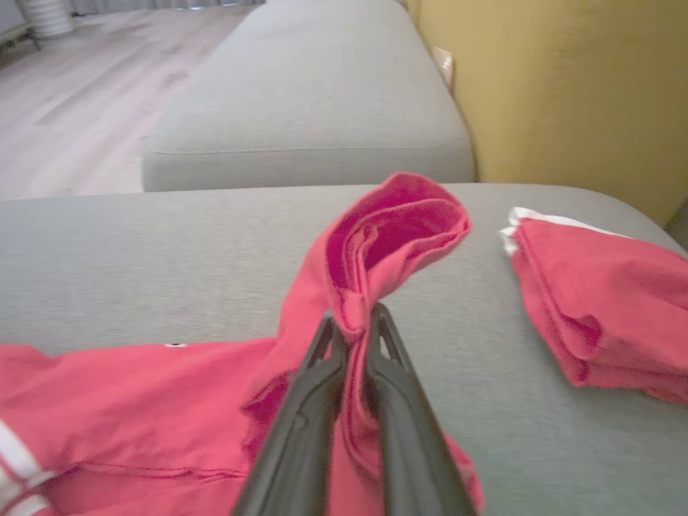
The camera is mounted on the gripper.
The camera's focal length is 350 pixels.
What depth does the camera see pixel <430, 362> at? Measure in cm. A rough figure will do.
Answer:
23
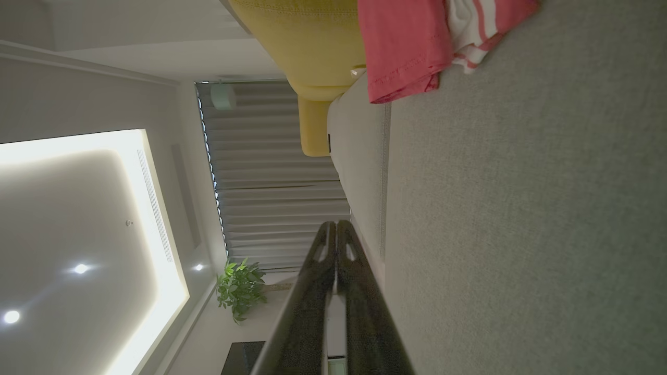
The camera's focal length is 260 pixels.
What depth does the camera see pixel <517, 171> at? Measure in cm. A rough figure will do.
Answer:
14
